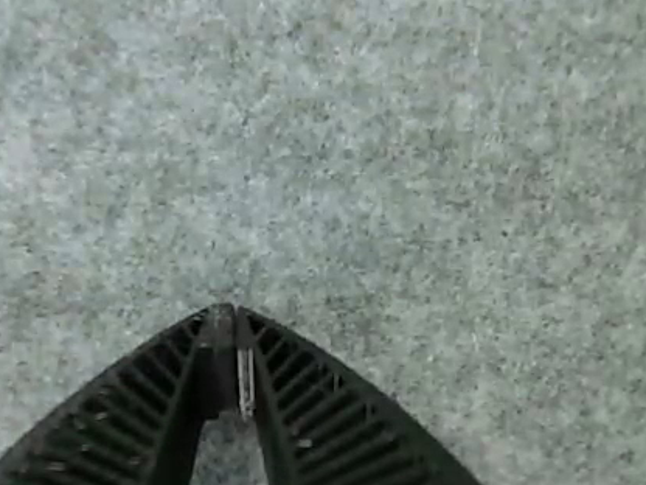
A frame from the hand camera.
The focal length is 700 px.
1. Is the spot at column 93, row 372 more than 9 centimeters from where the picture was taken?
Yes.
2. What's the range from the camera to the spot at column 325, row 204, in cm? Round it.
Depth: 12 centimeters.
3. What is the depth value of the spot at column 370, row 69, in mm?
Approximately 120 millimeters.
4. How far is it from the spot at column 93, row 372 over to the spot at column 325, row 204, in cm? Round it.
Around 5 centimeters, point to point.
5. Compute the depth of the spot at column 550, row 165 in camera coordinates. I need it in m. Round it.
Estimated at 0.12 meters.
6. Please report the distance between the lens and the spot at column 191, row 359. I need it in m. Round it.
Maybe 0.10 meters.
